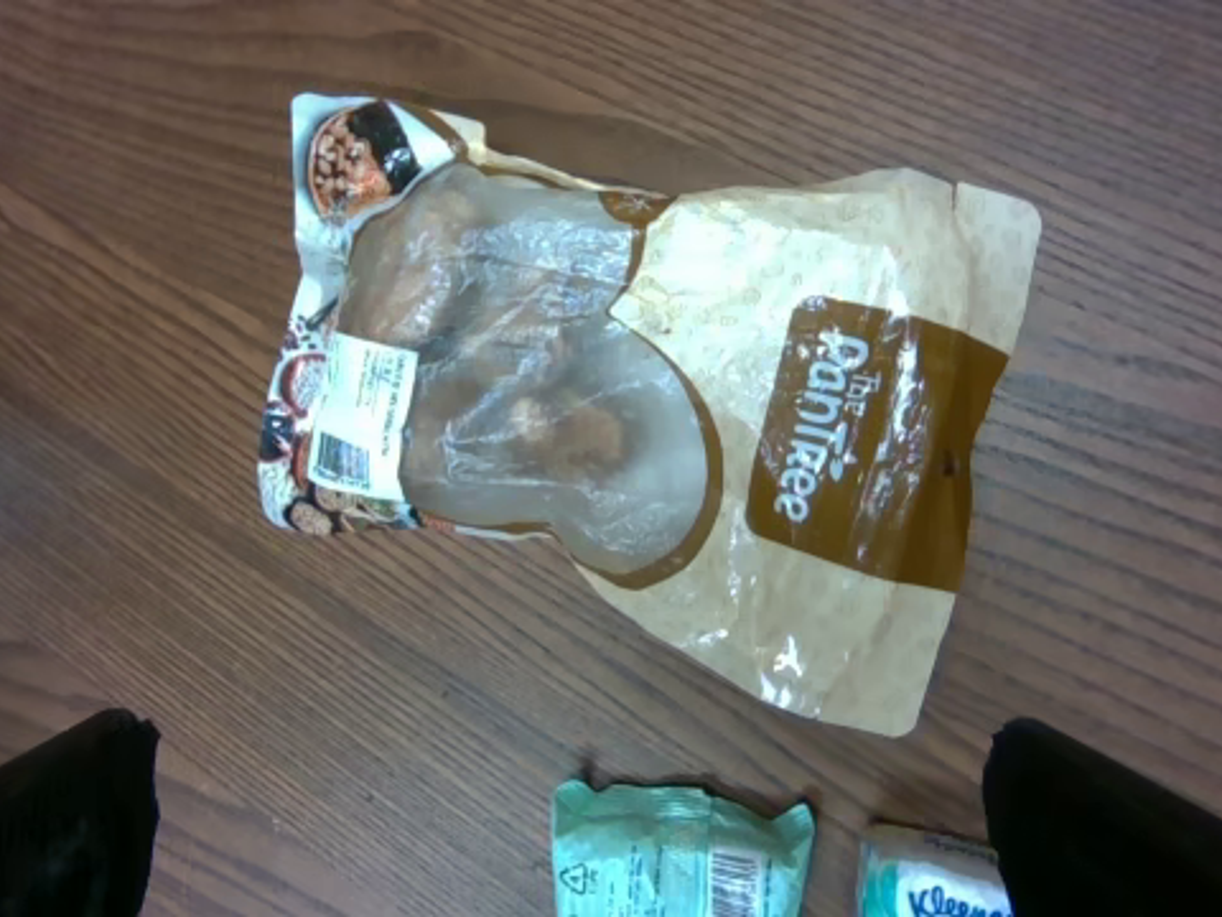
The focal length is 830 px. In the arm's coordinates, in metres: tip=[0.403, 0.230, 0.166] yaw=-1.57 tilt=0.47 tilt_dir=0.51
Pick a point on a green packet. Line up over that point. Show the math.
Green packet: at (668, 852)
Where the gripper would land: (712, 569)
Offset right in the picture ≈ -0.013 m
Offset up in the picture ≈ -0.088 m
Picture right, in the arm's axes = (cos(yaw), sin(yaw)) = (cos(-1.57), sin(-1.57)) = (0.001, -1.000)
Picture up, in the arm's axes = (-sin(yaw), cos(yaw)) = (1.000, 0.001)
Move = offset right * picture right + offset up * picture up = -0.013 * (0.001, -1.000) + (-0.088) * (1.000, 0.001) = (-0.088, 0.013) m
Goal = tip + move = (0.403, 0.230) + (-0.088, 0.013) = (0.315, 0.243) m
Distance to move = sqrt((-0.088)^2 + 0.013^2) = 0.089 m
Lined up to begin with (within 0.02 m)? 0.089 >= 0.02, so no
